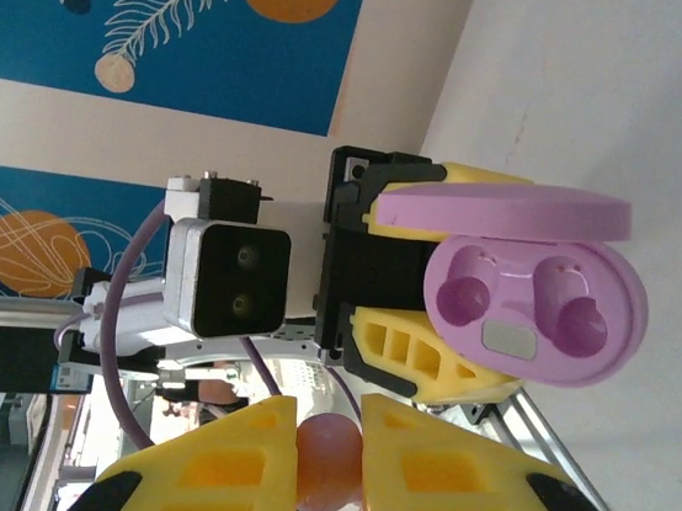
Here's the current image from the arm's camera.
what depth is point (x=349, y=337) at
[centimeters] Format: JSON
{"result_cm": 18.7}
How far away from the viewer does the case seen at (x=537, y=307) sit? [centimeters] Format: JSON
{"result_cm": 12.6}
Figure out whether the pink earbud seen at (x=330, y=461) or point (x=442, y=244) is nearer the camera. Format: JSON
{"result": "pink earbud seen at (x=330, y=461)"}
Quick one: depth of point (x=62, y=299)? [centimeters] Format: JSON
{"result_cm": 79.0}
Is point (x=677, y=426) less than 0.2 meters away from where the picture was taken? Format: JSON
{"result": false}
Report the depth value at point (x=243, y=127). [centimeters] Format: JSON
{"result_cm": 70.1}
